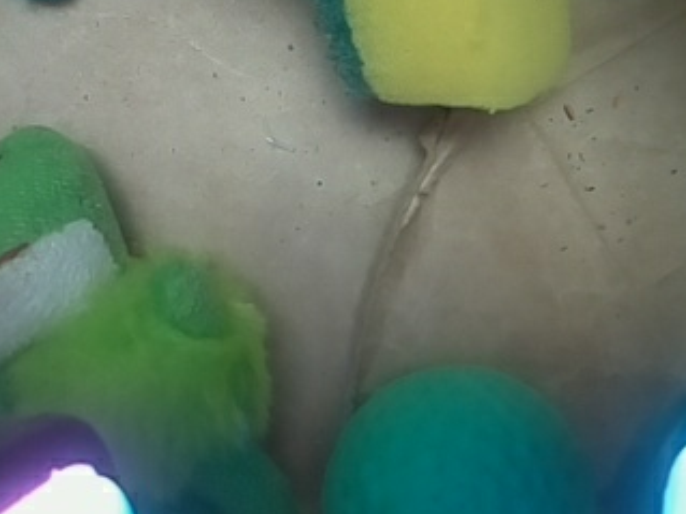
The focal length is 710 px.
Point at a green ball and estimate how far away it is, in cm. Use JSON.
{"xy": [461, 506], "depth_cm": 10.4}
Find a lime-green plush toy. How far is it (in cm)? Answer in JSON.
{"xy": [20, 295], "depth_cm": 10.2}
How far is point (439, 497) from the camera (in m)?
0.104
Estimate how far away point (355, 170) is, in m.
0.137
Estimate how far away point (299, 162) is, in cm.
13.7
